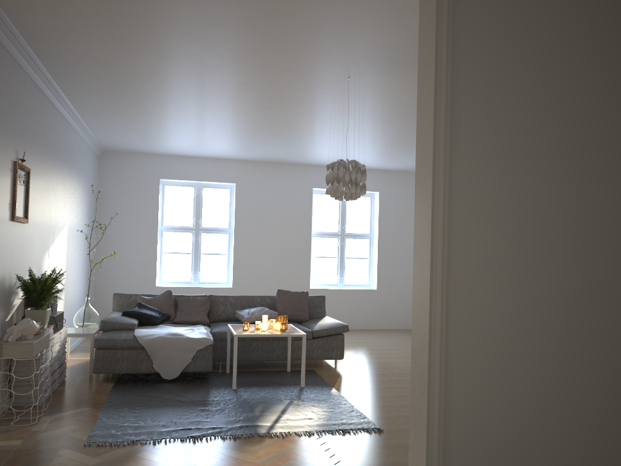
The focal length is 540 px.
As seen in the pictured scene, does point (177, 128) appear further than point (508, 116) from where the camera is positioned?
Yes

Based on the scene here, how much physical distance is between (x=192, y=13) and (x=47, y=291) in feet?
8.05

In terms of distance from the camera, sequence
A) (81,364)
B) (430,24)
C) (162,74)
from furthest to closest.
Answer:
(81,364) → (162,74) → (430,24)

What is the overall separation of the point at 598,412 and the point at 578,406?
0.10 metres

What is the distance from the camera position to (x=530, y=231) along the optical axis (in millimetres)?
2001

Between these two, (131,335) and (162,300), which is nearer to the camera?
(131,335)

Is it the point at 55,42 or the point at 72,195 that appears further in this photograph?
the point at 72,195

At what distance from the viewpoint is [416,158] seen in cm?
204

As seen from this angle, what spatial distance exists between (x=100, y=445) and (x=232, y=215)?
5914 mm

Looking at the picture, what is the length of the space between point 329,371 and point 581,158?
13.9ft

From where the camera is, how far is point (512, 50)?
200 centimetres

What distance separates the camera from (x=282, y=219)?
904 centimetres

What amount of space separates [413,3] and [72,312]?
5521 millimetres

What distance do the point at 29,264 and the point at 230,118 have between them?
8.70 ft

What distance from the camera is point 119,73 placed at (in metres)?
4.71

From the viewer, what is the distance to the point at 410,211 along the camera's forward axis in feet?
31.4

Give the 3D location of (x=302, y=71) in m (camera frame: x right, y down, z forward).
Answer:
(-0.06, -1.43, 4.53)

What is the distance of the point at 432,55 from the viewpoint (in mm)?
1947

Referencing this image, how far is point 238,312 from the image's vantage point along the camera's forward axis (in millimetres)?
6299

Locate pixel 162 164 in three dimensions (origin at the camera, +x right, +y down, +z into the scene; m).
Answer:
(-2.37, -1.23, 8.59)

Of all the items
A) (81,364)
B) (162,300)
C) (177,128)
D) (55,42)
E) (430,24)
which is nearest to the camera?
(430,24)

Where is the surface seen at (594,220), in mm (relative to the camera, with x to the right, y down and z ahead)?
(1093, -81, 2068)

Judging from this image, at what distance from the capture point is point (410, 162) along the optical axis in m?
8.67
